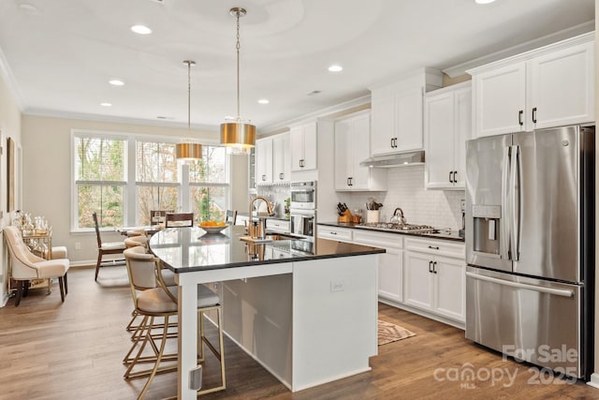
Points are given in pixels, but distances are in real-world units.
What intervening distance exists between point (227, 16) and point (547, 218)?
2.92 meters

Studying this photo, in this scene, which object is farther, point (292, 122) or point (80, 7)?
point (292, 122)

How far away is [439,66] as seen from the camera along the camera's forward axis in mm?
4480

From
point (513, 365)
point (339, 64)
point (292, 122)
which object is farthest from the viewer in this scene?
point (292, 122)

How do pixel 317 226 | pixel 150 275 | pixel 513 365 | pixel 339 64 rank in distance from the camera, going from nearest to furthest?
1. pixel 150 275
2. pixel 513 365
3. pixel 339 64
4. pixel 317 226

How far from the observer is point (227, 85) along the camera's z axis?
525cm

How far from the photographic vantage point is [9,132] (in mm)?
5312

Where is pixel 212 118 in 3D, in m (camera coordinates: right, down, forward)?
(-1.63, -1.53, 7.48)

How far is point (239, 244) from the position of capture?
319 centimetres

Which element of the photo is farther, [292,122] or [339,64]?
[292,122]

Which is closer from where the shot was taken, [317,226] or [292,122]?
[317,226]

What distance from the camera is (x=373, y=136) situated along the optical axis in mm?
5188

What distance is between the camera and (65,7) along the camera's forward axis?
3.12 meters

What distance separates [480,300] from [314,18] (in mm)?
2765

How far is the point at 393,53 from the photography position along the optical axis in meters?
4.09

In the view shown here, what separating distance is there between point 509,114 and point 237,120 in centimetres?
230

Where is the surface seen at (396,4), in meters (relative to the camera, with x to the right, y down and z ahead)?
(0.74, -1.50, 3.04)

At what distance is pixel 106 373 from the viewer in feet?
9.53

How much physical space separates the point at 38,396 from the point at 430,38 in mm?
4167

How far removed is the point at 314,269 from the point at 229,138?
1261mm

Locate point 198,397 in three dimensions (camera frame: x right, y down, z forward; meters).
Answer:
(-0.65, 1.27, 2.55)

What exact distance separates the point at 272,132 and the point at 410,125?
426 centimetres

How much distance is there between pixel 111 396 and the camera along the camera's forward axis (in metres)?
2.56
